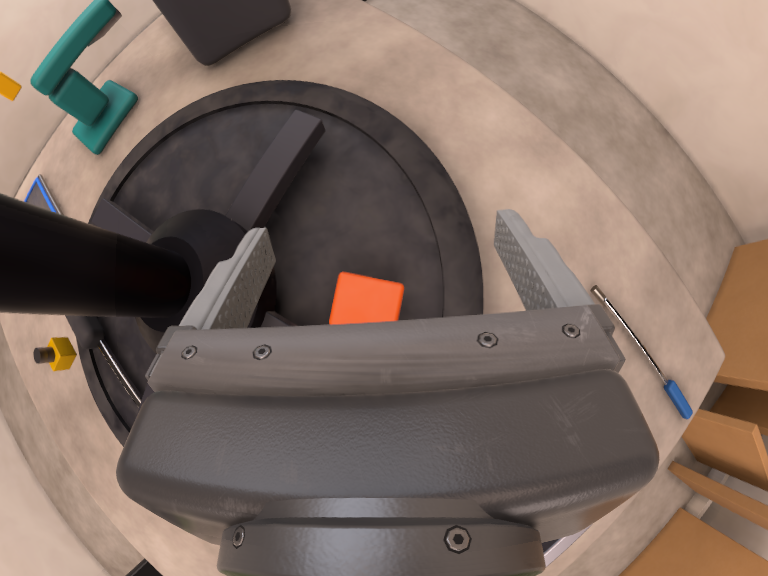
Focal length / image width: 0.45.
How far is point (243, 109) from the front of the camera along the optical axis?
371mm

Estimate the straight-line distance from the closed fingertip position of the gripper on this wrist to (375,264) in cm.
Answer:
18.8

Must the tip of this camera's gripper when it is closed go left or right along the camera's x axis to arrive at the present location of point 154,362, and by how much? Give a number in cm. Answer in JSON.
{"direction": "left", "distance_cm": 6.9}

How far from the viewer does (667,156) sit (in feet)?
4.04

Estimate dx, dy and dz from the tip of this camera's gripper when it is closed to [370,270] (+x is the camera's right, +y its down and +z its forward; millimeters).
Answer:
(-13, 8, 187)

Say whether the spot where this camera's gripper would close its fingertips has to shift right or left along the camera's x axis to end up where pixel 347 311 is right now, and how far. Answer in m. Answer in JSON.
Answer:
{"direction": "left", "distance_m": 0.031}

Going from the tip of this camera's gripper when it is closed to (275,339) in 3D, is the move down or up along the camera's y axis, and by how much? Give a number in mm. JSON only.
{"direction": "down", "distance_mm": 38}

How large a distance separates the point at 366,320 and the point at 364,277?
1.50 inches

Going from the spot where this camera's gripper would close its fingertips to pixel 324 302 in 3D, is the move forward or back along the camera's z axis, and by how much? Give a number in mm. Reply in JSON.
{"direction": "forward", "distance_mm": 185}

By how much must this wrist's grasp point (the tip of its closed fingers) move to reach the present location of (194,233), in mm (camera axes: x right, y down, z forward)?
(-159, -20, 94)

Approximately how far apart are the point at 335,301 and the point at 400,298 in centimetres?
5.8

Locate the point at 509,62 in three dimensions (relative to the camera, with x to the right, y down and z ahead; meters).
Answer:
(0.585, -1.050, 1.280)

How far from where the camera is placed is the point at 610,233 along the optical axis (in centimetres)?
40.2

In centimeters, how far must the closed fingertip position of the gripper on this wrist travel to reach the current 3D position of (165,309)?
17.8

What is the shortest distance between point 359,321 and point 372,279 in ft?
0.13

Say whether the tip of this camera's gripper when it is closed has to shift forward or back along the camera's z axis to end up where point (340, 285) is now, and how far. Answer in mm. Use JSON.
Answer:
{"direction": "forward", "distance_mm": 140}

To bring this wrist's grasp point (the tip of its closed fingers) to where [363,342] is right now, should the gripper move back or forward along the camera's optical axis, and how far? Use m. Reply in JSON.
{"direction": "back", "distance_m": 0.088}

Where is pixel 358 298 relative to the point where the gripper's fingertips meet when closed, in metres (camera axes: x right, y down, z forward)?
(-0.021, 0.035, 0.138)

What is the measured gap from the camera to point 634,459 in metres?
0.04

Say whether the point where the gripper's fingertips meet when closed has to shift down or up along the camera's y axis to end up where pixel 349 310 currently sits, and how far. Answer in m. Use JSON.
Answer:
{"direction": "down", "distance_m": 0.045}
